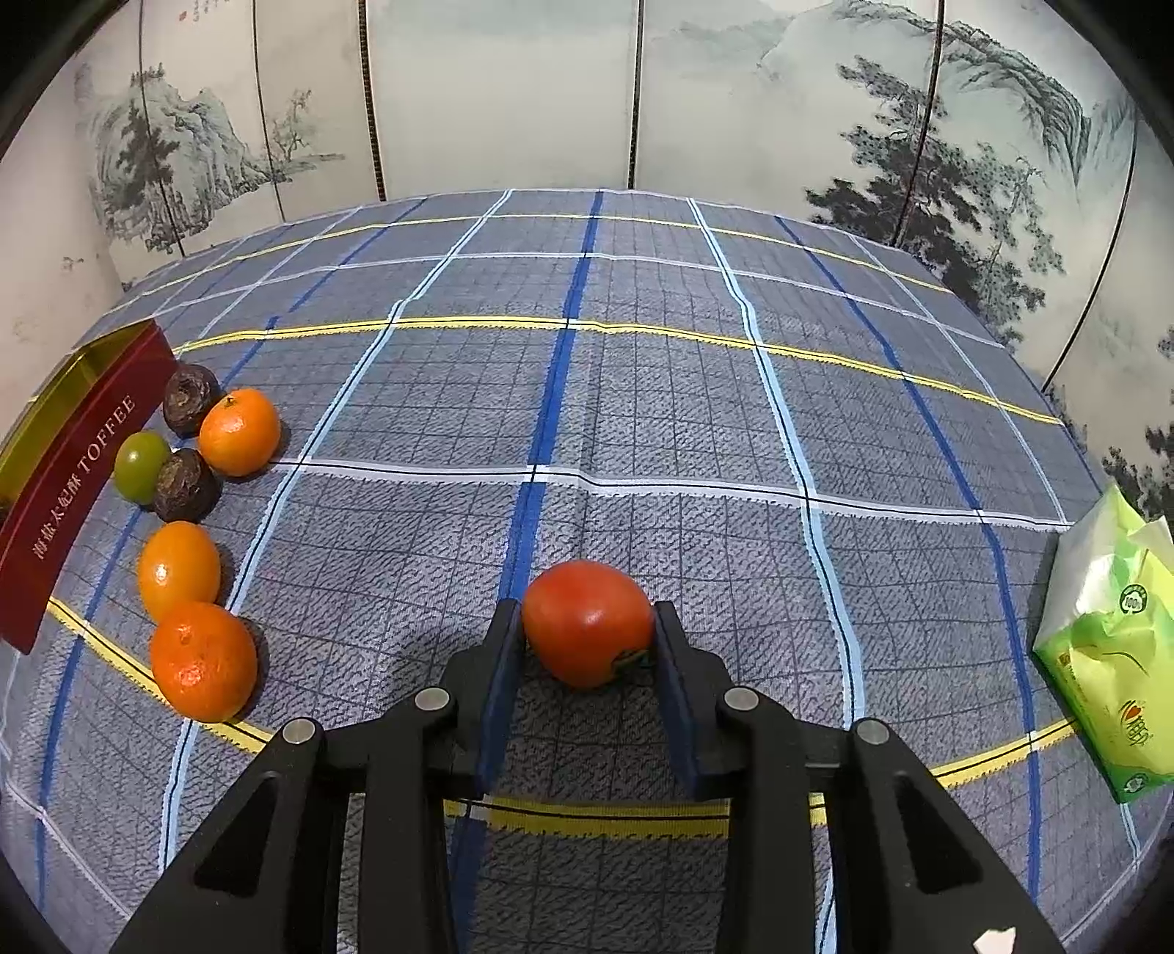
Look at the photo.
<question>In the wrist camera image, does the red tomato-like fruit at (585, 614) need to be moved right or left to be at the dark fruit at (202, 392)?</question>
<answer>left</answer>
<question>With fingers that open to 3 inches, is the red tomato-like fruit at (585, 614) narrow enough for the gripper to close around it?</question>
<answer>yes</answer>
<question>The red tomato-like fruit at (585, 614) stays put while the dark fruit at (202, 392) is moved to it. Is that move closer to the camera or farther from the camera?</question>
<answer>closer</answer>
